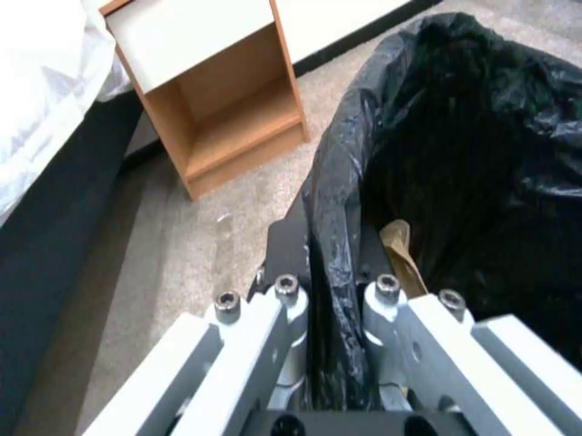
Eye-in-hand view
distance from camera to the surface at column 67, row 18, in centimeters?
49
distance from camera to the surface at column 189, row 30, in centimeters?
71
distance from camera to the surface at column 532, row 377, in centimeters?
6
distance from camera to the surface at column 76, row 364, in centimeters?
70
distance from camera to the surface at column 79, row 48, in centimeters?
52
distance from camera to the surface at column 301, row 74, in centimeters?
119
